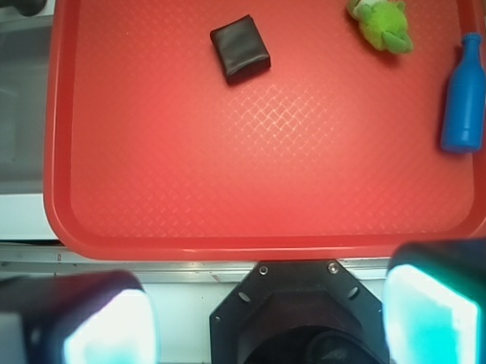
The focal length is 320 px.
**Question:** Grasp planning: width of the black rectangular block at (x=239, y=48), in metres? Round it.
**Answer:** Roughly 0.04 metres.

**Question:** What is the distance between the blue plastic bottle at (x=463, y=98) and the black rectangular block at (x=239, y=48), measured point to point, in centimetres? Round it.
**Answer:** Roughly 22 centimetres.

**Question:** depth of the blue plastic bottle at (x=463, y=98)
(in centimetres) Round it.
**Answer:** Roughly 29 centimetres.

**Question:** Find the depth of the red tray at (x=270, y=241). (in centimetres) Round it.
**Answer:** Roughly 30 centimetres.

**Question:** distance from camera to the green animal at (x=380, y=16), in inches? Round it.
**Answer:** Roughly 12 inches.

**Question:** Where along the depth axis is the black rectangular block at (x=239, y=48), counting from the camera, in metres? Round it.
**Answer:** Roughly 0.30 metres.

